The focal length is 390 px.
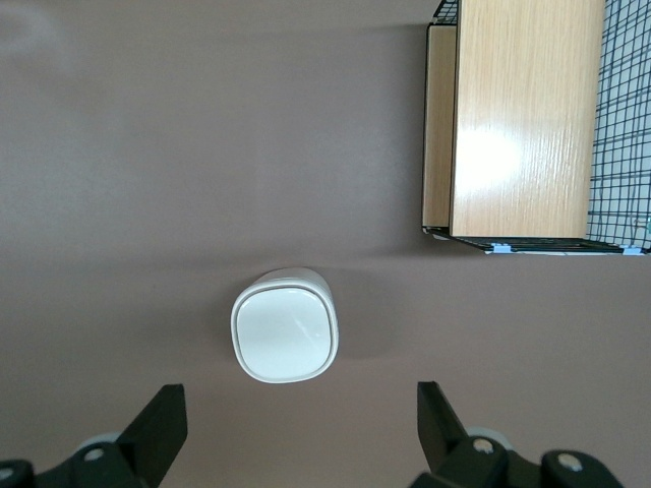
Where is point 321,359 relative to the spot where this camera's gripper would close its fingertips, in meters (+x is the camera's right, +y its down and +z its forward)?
(0.000, 0.090, 0.336)

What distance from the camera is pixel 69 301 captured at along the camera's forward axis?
2.055 feet

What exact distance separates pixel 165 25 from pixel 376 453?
756mm

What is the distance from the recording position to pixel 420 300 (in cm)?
62.5

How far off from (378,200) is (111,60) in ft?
1.50

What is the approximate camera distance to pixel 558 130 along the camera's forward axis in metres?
0.44

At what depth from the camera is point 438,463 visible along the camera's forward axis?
0.11 m

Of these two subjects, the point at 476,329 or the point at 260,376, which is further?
the point at 476,329

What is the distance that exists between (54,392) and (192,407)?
231mm

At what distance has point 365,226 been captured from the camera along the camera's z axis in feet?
2.01

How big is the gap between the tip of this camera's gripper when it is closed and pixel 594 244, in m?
0.40

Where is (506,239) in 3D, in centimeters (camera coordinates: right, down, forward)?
(20.2, -0.6, 44.9)

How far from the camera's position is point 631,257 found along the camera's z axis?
0.61m

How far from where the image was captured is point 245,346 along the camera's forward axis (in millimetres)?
490

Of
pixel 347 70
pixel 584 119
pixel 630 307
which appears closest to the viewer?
pixel 584 119

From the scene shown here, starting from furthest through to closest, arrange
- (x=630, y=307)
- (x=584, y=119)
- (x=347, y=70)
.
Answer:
1. (x=630, y=307)
2. (x=347, y=70)
3. (x=584, y=119)

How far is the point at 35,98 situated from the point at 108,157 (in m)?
0.14

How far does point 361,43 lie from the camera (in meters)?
0.58

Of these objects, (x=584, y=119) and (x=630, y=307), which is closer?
(x=584, y=119)

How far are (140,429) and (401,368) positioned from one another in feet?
1.89

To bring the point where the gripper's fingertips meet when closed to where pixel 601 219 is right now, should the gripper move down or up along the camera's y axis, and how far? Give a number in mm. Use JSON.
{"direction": "up", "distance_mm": 82}

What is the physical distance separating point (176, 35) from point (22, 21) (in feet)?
0.75

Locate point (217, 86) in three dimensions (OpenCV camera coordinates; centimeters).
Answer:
(-17.0, -23.9, 58.9)

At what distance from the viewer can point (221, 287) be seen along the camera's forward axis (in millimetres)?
624

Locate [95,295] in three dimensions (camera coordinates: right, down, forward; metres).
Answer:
(-0.377, 0.081, 0.625)

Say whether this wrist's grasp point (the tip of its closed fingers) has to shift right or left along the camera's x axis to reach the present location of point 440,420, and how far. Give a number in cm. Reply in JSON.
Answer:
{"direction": "right", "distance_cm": 4.1}

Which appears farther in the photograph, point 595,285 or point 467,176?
point 595,285
